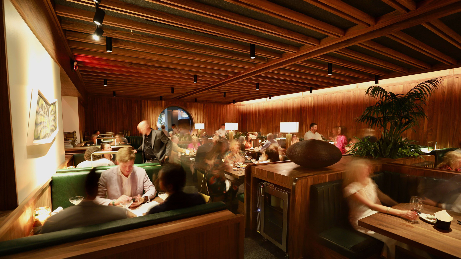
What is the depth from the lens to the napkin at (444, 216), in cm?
163.3
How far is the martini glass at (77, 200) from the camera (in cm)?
198.3
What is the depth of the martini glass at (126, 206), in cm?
188.4
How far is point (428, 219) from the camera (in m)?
1.799
